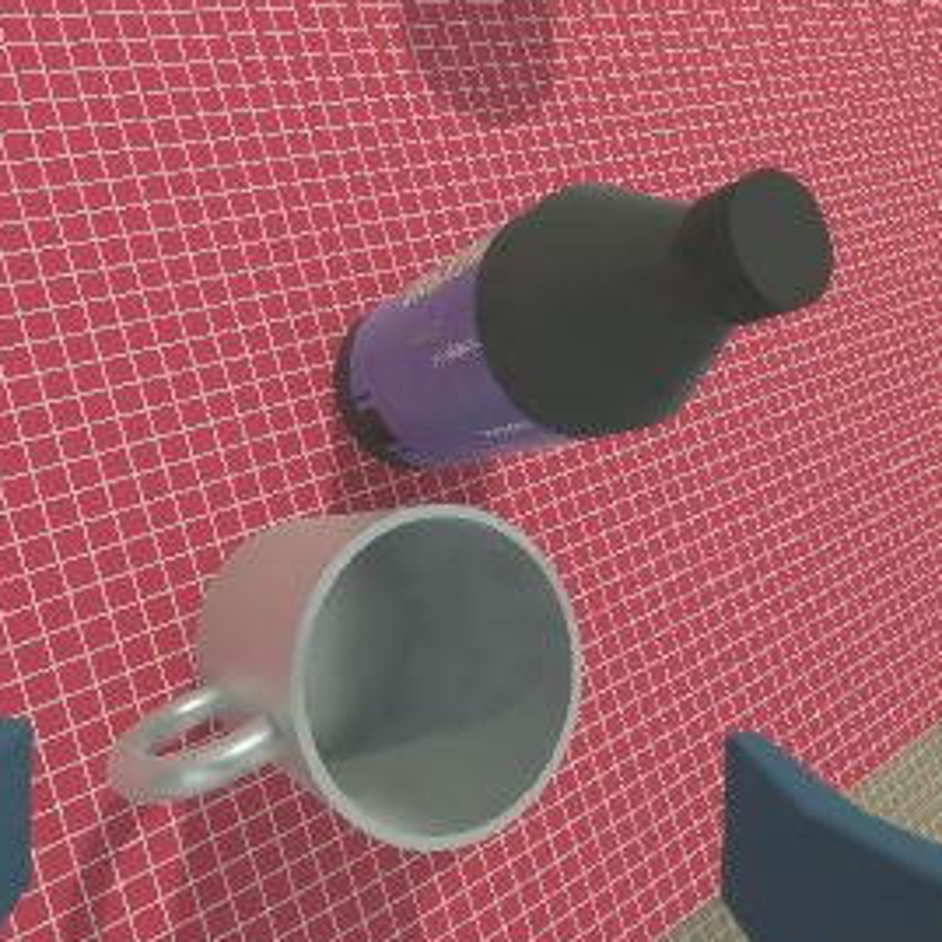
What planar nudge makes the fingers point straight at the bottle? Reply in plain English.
In the wrist camera view, aligning the jaws with the bottle takes a move of 4.5 cm to the right and 7.4 cm up.
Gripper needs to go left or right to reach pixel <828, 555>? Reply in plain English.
In the photo, pixel <828, 555> is found to the right of the gripper.
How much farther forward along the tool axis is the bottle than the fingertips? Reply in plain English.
The bottle lies ahead of the gripper tips, along the gripper axis, by 8.1 cm.
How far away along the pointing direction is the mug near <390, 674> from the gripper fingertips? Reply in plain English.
Along the tool axis, the mug near <390, 674> sits beyond the tool tip by 17.5 cm.
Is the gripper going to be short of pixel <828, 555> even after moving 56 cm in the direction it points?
Nope.
